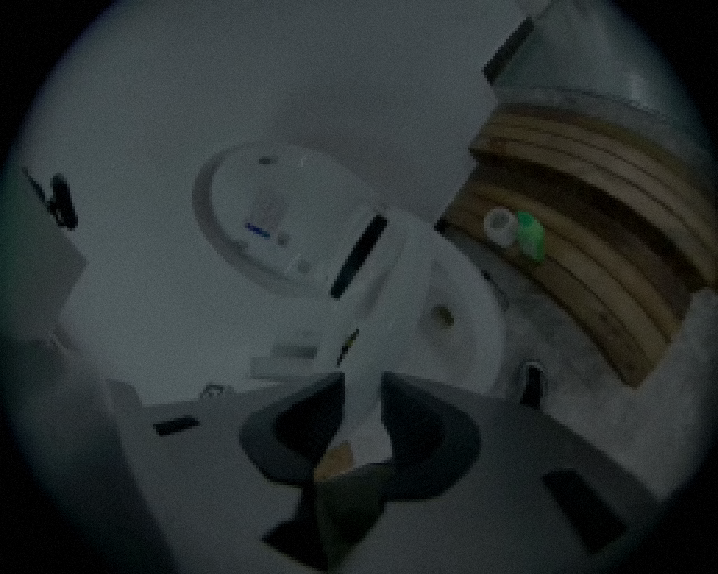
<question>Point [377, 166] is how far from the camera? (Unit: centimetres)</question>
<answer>53.6</answer>
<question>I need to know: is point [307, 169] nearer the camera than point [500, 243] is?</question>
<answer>Yes.</answer>
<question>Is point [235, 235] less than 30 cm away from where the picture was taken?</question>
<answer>No.</answer>
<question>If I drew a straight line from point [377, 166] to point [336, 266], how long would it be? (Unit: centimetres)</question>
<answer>39.4</answer>
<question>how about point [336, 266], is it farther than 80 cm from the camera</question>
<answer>No.</answer>
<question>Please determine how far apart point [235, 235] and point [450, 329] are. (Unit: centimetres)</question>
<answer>79.4</answer>
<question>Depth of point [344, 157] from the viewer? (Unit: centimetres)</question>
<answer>48.0</answer>
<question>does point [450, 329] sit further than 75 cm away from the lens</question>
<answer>No.</answer>
